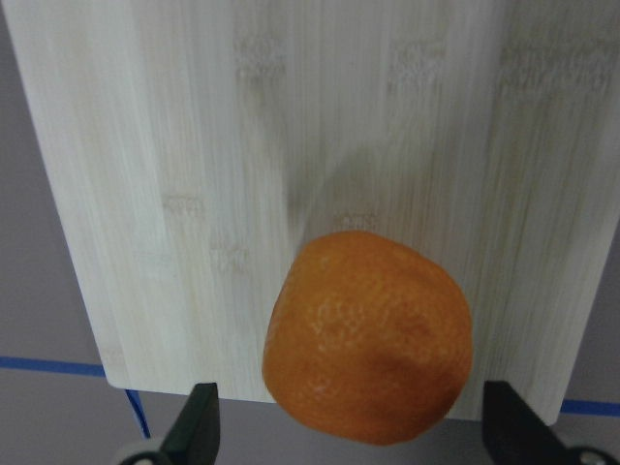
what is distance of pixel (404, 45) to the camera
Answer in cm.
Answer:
~14.8 cm.
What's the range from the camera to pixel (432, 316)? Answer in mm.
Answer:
~143 mm.
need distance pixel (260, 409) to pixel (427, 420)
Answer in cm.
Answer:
~14.0 cm.
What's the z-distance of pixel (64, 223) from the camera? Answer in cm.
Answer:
~20.1 cm.
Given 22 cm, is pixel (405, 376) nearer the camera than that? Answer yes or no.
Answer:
Yes.
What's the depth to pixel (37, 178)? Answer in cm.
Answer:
~20.5 cm.
